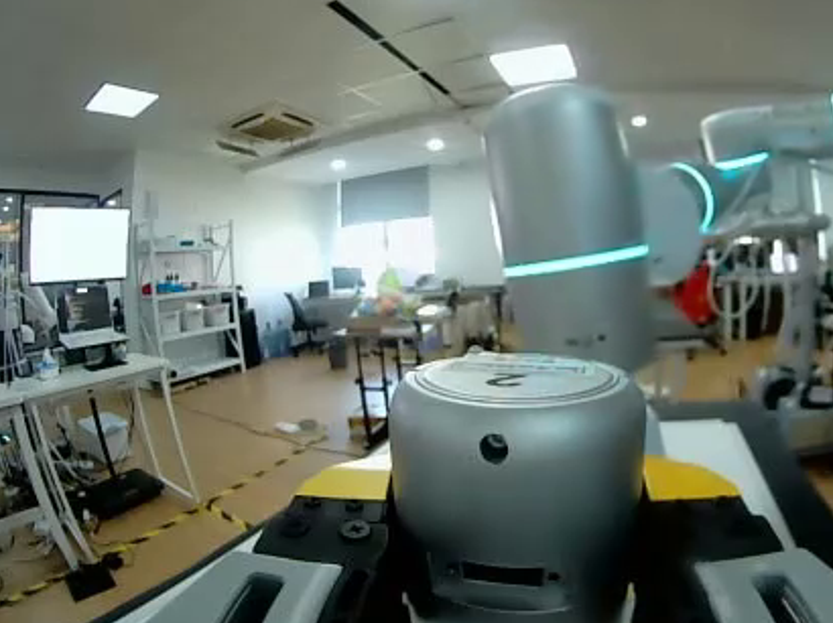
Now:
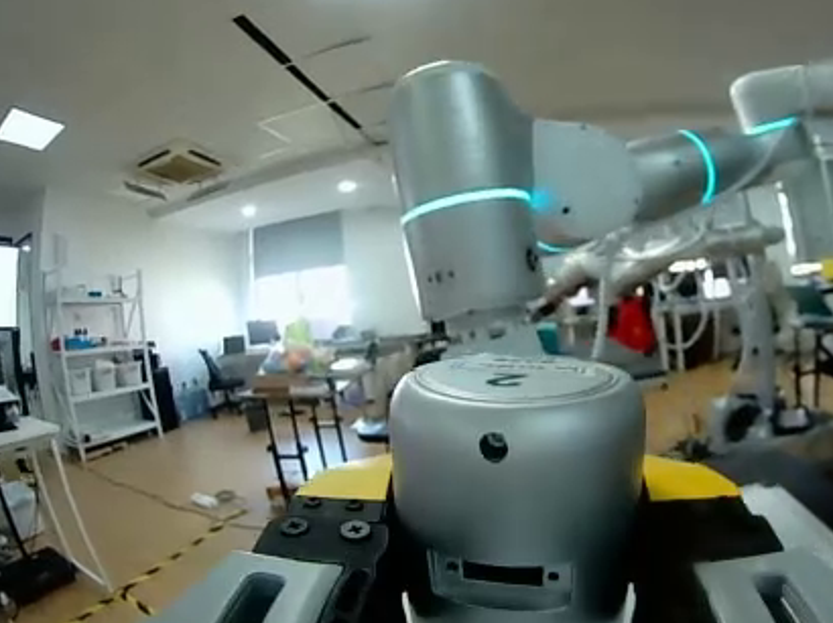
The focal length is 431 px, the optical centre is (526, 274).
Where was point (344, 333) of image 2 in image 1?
[427, 281]
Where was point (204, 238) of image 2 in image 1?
[293, 189]
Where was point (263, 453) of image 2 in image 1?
[348, 386]
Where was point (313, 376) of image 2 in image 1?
[403, 319]
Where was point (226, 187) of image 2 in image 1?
[317, 145]
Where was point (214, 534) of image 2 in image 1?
[296, 456]
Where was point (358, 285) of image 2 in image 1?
[442, 235]
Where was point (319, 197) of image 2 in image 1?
[408, 154]
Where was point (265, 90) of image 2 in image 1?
[356, 62]
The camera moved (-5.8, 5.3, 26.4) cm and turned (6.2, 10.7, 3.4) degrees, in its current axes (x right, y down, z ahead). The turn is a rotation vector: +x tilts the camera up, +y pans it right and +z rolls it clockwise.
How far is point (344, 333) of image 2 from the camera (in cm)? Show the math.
Same point in image 1: (427, 281)
Lens distortion: too large to triangulate
Estimated depth ≈ 475.1 cm
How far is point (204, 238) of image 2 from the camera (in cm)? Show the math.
Same point in image 1: (293, 189)
Lens distortion: too large to triangulate
Estimated depth ≈ 451.3 cm
